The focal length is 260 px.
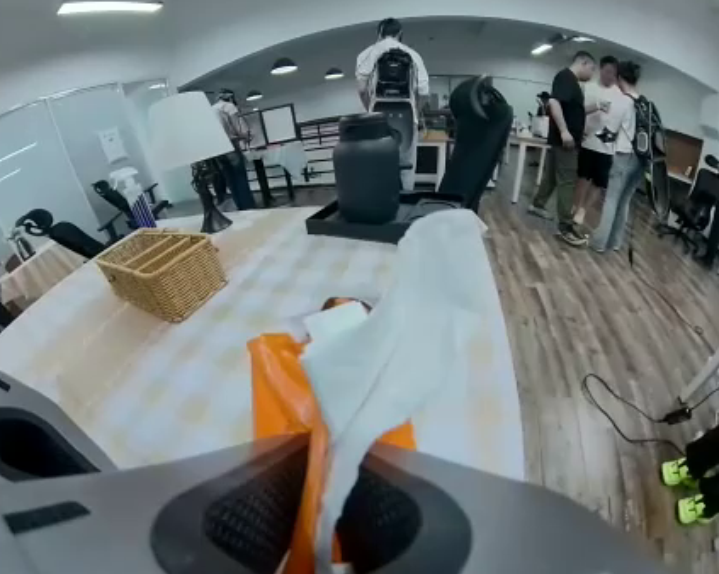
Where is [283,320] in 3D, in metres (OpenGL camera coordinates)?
(-0.101, -0.044, -0.327)

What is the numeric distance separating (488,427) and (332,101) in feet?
16.58

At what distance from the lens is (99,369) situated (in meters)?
0.26

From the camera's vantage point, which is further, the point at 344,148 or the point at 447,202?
the point at 447,202

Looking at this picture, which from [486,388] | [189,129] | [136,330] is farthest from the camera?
[189,129]

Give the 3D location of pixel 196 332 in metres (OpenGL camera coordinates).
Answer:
(-0.230, -0.061, -0.314)

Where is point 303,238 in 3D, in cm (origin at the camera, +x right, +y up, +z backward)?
(-11.8, 10.5, -53.5)

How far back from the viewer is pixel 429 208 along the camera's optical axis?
55.6 centimetres

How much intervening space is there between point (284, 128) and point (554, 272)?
3136 millimetres

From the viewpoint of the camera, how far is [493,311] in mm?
317

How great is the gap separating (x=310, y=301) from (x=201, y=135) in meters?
0.50

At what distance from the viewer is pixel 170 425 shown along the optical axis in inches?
7.83

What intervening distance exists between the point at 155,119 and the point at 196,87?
506.4 centimetres

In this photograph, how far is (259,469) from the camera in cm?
6.4

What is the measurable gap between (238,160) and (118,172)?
2.31 meters

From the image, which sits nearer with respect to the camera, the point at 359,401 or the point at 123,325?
the point at 359,401

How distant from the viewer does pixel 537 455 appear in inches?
29.37

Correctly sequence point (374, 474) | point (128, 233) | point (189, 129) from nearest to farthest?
point (374, 474) < point (189, 129) < point (128, 233)

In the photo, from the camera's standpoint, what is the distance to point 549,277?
1.64m

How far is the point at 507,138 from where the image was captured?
29.19 inches

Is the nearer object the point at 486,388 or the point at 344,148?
the point at 486,388

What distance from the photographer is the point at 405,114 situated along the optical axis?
5.993 ft

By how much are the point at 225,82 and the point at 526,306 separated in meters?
5.45
